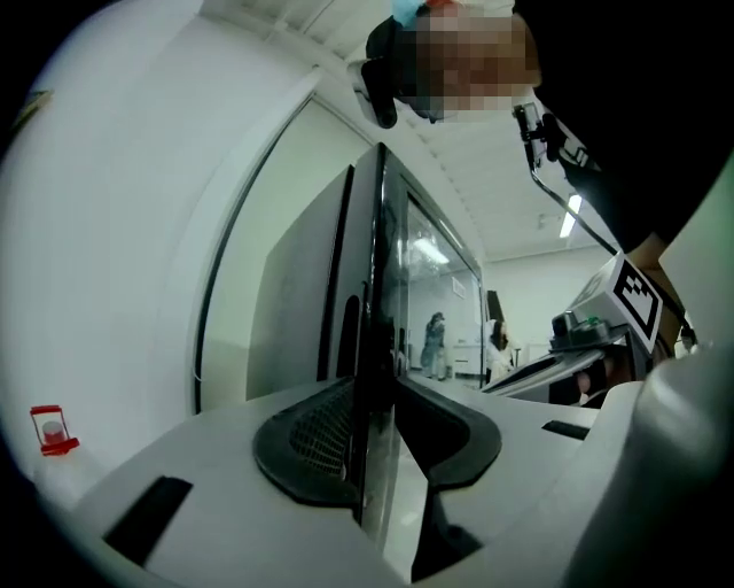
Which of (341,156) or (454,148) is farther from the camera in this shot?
(454,148)

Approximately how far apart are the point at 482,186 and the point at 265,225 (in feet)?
9.784

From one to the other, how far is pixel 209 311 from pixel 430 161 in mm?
2541

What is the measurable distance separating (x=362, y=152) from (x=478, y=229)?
3.118m

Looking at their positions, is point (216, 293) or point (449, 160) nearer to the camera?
point (216, 293)

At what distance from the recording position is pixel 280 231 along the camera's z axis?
744mm

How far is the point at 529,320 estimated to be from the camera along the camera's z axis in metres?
3.003

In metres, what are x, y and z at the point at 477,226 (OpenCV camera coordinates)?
(2.288, -1.403, 3.170)

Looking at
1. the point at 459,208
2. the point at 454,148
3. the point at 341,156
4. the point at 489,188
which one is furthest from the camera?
the point at 459,208

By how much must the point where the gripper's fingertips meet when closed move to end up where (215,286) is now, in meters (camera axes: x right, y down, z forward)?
(-0.586, -0.079, 0.414)

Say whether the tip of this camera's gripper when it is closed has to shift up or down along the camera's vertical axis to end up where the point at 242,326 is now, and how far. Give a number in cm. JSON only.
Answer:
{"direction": "down", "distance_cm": 7.9}

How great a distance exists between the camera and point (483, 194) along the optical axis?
2.306 meters

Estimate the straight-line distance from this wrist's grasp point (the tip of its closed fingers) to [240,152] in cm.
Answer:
82.8

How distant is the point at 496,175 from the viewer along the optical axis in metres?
1.872

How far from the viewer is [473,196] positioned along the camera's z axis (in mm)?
2403

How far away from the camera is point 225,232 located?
20.22 inches

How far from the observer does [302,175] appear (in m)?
0.846

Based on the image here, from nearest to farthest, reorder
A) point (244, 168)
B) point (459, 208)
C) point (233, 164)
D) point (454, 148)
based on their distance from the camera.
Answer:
1. point (233, 164)
2. point (244, 168)
3. point (454, 148)
4. point (459, 208)

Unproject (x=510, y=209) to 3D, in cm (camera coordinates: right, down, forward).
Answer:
(259.0, -153.1, 245.5)

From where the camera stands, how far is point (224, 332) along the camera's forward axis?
0.536 metres

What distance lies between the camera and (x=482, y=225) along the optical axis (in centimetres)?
311.9

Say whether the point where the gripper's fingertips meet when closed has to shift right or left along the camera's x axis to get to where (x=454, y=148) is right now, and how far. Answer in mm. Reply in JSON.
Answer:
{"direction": "right", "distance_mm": 1044}

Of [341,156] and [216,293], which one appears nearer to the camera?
[216,293]

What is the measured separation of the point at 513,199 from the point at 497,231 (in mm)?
1076

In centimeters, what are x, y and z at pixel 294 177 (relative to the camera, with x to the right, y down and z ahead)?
(-41.2, -64.0, 80.7)

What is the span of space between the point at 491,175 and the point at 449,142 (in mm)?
875

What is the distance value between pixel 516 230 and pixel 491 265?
1.143 m
